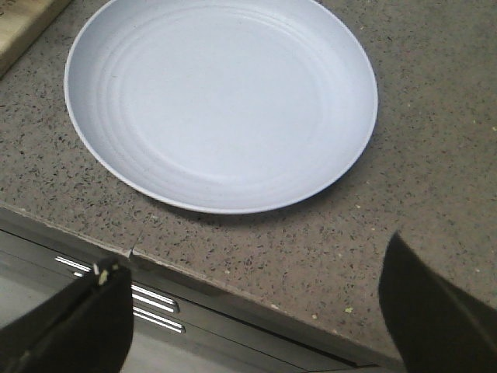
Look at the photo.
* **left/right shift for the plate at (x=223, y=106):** left: 22 mm
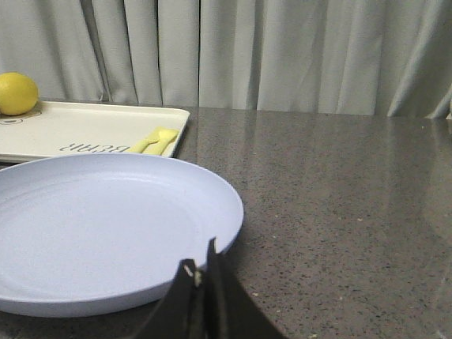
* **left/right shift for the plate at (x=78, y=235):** left: 97 mm
